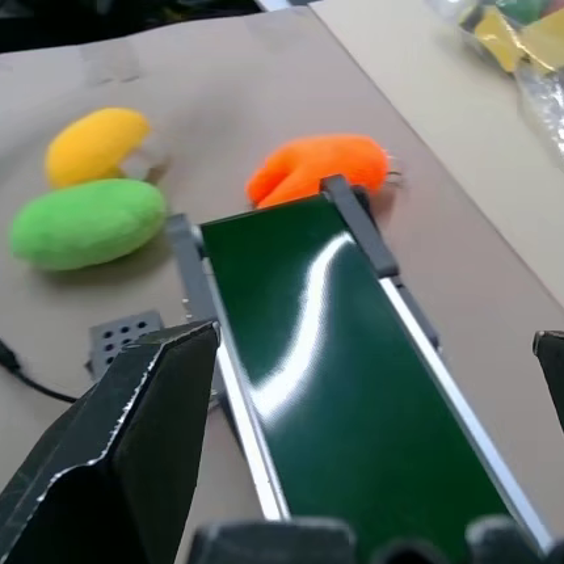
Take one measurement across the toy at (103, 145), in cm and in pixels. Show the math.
Real size ≈ 7.9 cm
Opposite edges: (48, 152), (151, 140)
Size in the image = √((151 − 48)² + (152 − 140)²) = 104 px
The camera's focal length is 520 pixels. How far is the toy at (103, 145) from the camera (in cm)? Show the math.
Depth = focal length × real size / size in the image = 520 × 7.9 / 104 = 39.5 cm
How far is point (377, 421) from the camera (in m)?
0.222
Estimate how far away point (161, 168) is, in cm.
44.7
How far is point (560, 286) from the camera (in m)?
0.354
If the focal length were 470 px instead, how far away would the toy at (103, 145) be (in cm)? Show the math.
Depth = focal length × real size / size in the image = 470 × 7.9 / 104 = 35.7 cm
